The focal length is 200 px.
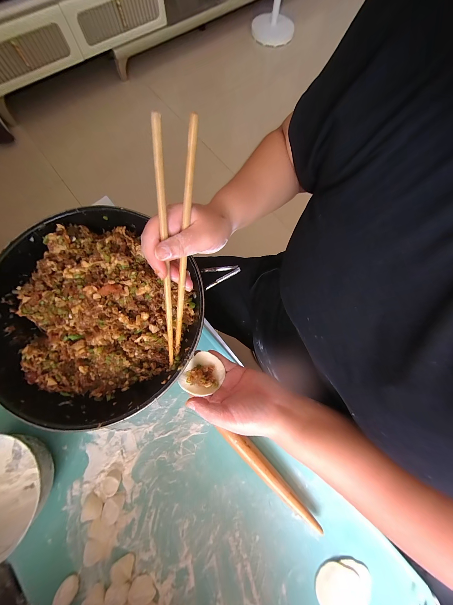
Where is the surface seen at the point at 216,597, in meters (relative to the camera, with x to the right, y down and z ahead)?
(-0.014, 0.414, 0.278)

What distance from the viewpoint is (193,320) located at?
312mm

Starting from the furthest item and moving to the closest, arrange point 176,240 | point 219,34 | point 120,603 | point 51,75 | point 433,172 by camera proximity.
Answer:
point 219,34, point 51,75, point 120,603, point 176,240, point 433,172

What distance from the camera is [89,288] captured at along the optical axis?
0.939ft

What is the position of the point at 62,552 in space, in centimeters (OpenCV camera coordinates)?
(-23.7, 36.2, 28.8)

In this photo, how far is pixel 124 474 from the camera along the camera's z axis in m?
0.307

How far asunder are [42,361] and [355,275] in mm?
402

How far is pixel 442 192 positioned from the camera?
0.121 m

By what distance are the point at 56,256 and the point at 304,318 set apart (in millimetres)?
373

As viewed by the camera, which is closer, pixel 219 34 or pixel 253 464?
pixel 253 464

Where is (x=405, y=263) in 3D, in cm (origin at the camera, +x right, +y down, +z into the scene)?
(12.6, -2.7, 14.0)

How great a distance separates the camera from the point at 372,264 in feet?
0.504

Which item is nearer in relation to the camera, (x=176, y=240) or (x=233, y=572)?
(x=176, y=240)

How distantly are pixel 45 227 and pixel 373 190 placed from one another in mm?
420

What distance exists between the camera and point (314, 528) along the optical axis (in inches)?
11.38

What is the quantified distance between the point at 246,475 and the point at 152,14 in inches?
95.90

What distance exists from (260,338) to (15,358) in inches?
14.95

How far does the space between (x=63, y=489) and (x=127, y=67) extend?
7.190 feet

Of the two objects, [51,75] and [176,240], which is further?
[51,75]

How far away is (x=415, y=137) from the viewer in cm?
12.7

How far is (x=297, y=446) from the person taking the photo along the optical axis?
0.670 ft

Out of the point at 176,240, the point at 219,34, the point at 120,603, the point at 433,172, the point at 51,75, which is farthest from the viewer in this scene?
the point at 219,34

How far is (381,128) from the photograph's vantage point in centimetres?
14.1
